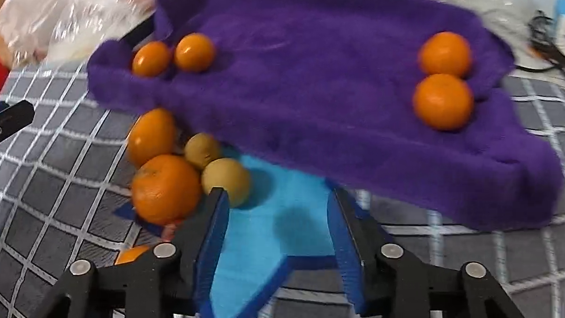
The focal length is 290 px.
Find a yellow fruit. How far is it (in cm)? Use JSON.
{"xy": [226, 174], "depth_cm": 14.7}
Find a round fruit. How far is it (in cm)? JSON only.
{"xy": [167, 189], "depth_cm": 13.8}
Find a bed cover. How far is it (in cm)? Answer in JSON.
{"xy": [41, 223], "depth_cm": 14.6}
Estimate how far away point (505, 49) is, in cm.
22.4
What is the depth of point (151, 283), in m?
0.060
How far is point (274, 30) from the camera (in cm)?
28.0
